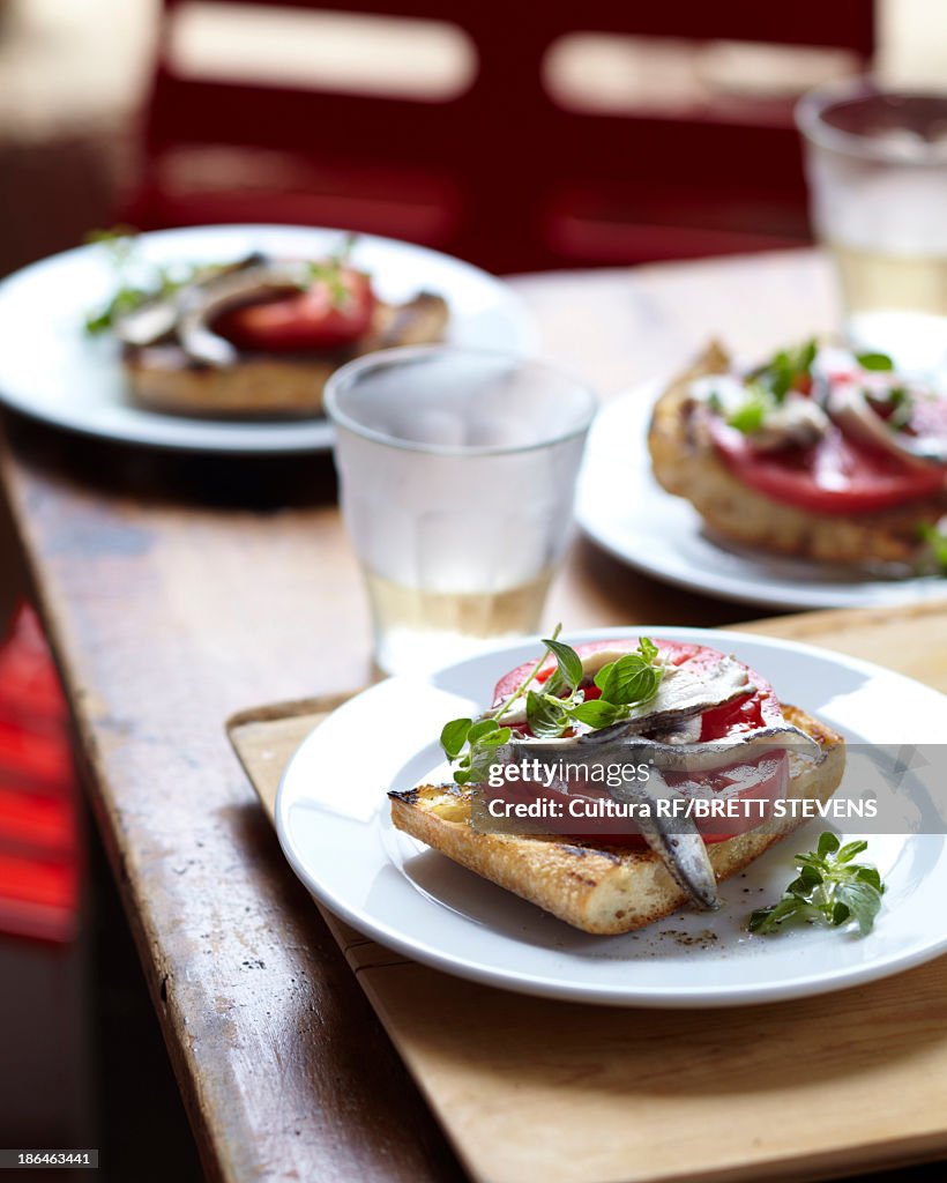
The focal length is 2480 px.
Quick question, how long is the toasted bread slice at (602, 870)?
115 millimeters.
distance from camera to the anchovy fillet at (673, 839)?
646 millimeters.
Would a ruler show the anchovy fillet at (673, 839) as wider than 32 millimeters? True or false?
False.
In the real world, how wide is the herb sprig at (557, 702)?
25 millimeters.
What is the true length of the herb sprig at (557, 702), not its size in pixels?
63 millimeters.
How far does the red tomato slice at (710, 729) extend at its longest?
82 millimeters.
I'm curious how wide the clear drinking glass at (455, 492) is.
79 millimeters.
